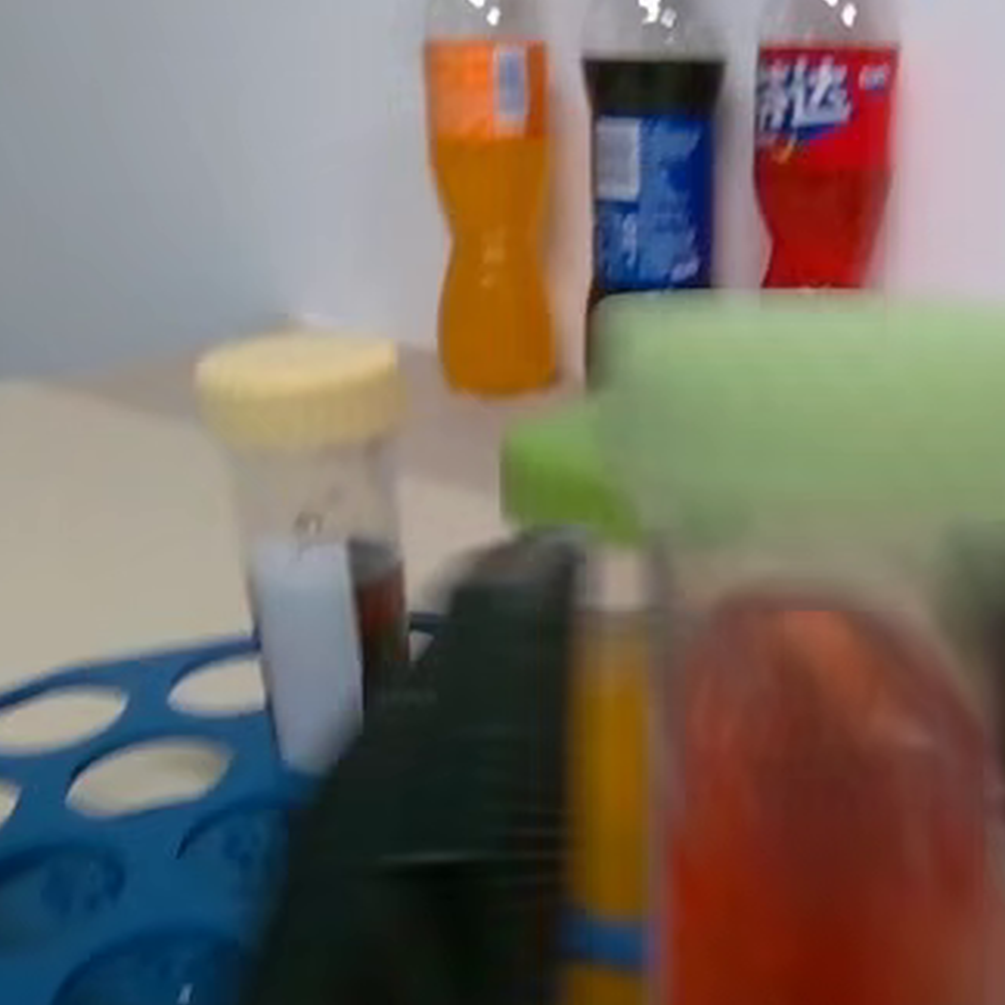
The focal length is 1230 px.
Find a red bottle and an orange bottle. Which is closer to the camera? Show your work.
Red bottle: pixel (826, 72), depth ≈ 51.3 cm
Orange bottle: pixel (482, 20), depth ≈ 59.4 cm
Compare the depths: 51.3 < 59.4
Closer to the camera: red bottle
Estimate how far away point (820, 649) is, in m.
0.111
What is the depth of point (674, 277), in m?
0.585
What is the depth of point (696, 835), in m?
0.121
